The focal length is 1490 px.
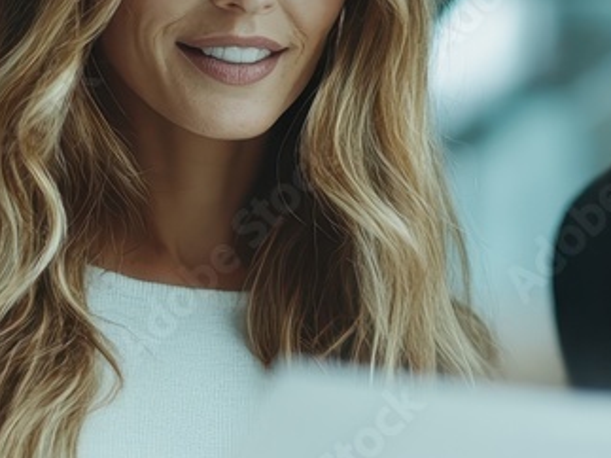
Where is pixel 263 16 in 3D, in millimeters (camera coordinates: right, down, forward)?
(-40, -204, 1422)

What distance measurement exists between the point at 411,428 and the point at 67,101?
3.11ft

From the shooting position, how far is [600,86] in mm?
3223

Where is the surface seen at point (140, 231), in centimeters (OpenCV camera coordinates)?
(-16, 0, 151)

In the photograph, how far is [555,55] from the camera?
330cm

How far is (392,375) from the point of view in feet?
4.84

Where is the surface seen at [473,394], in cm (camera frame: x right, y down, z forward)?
(7, 7, 63)

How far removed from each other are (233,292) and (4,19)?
36cm

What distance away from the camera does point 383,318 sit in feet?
4.89

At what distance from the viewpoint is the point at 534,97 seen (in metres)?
3.27

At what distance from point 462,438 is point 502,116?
2648 millimetres

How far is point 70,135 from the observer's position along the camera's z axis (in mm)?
1500

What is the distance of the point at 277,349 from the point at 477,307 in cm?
39

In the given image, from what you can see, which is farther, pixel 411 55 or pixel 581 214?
pixel 581 214

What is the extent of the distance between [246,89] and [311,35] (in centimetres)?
10

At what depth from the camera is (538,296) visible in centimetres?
254

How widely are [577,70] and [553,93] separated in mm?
75

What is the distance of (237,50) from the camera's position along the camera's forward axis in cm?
143

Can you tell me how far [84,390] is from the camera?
1.36m

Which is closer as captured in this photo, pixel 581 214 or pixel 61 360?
pixel 61 360
